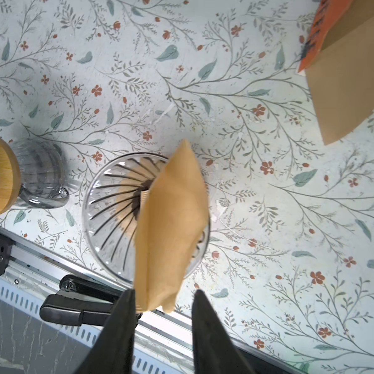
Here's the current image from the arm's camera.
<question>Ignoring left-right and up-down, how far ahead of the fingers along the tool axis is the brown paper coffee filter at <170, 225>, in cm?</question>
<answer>4.8</answer>
